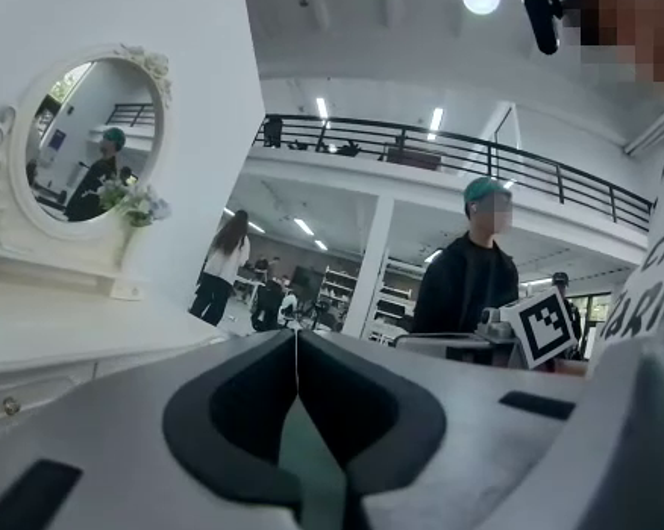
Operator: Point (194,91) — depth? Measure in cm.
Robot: roughly 73cm
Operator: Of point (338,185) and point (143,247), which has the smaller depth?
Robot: point (143,247)
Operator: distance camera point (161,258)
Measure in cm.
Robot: roughly 93cm
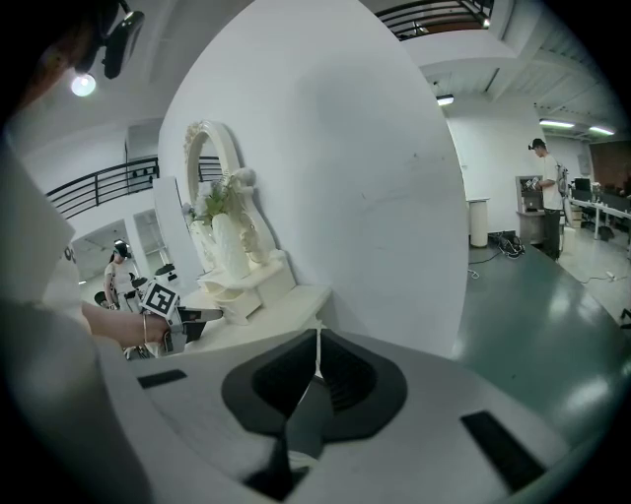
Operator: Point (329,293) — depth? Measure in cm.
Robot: roughly 42cm
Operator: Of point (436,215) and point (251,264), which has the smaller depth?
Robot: point (436,215)
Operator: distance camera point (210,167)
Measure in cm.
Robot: roughly 57cm
